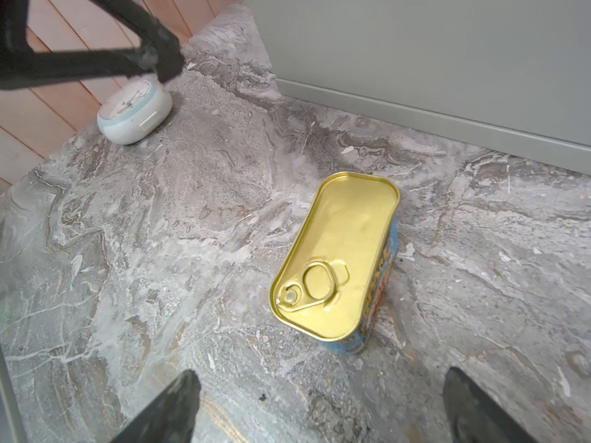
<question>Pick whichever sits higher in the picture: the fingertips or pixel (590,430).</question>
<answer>the fingertips</answer>
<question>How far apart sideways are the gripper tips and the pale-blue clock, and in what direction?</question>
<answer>24.3 centimetres to the left</answer>
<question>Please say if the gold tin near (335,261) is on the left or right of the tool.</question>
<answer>right</answer>
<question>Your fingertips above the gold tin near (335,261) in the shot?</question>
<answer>no</answer>
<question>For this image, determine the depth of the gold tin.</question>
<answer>around 16.1 centimetres</answer>
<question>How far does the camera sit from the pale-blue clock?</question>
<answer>around 37.9 centimetres</answer>
